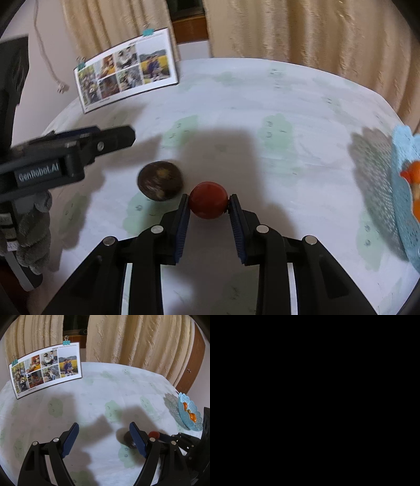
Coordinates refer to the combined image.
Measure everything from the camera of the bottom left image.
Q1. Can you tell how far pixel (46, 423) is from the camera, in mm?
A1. 148 millimeters

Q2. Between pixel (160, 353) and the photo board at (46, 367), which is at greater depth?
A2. pixel (160, 353)

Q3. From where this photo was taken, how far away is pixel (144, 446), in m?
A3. 0.066 meters

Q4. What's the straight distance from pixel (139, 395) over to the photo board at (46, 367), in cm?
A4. 34.0 centimeters

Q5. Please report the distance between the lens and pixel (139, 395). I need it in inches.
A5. 10.5 inches

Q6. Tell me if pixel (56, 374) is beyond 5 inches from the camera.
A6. yep

